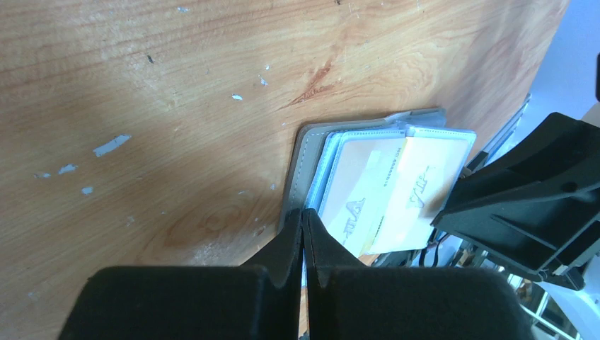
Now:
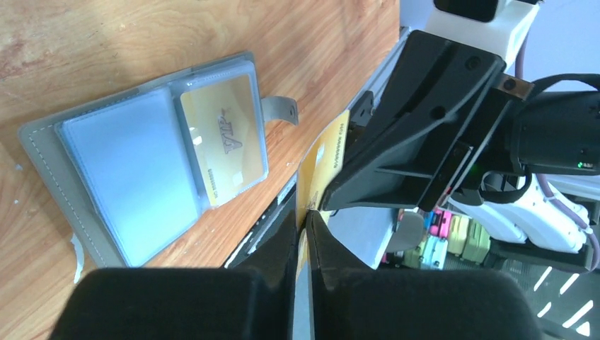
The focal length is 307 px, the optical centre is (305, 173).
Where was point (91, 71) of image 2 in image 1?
[352, 101]
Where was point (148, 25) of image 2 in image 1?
[401, 64]
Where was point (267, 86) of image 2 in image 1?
hidden
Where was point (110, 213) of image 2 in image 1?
hidden
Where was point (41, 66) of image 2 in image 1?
[328, 92]
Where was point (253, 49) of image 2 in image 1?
[444, 99]
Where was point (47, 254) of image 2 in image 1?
hidden
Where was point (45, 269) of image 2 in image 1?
hidden
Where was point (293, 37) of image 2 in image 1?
[469, 93]
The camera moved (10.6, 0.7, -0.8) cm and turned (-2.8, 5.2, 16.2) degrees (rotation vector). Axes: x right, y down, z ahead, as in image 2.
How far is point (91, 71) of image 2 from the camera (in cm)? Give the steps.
Same point in image 1: (352, 101)
Lens distortion: small
Without the rotation = (352, 101) rotated by (2.8, -5.2, -16.2) degrees = (300, 79)
Parallax in x = 300 - 91 = 209 px
Pixels from centre = 300 - 305 = -5 px
Depth = (focal length * move right - pixels from centre * move ahead) / parallax = (307 * 10.6 - (-5) * (-0.8)) / 209 = (3254.2 - 4) / 209 = 3250.2 / 209 = 15.6 cm
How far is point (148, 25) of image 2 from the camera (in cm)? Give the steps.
Same point in image 1: (401, 64)
Lens distortion: small
Without the rotation = (401, 64) rotated by (2.8, -5.2, -16.2) degrees = (337, 30)
Parallax in x = 337 - 148 = 189 px
Pixels from centre = 337 - 305 = 32 px
Depth = (focal length * move right - pixels from centre * move ahead) / parallax = (307 * 10.6 - 32 * (-0.8)) / 189 = (3254.2 - (-25.6)) / 189 = 3279.8 / 189 = 17.4 cm
